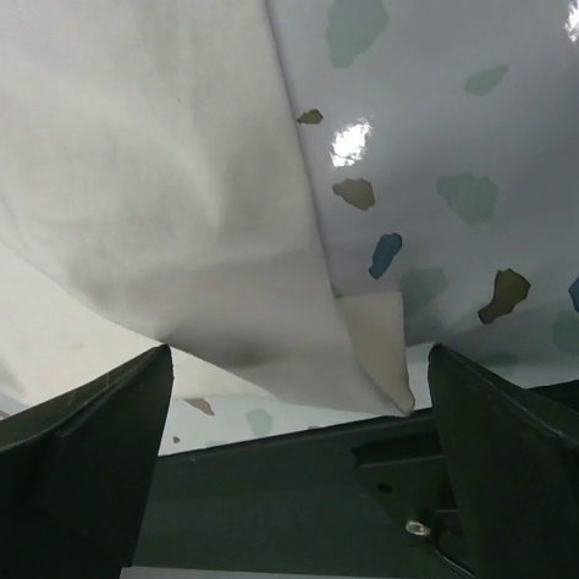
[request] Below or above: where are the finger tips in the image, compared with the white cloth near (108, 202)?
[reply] In the image, the finger tips are below the white cloth near (108, 202).
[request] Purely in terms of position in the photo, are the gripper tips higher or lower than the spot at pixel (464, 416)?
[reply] The gripper tips are higher in the photo.
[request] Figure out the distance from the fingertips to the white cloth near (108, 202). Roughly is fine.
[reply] Something like 8 centimeters.
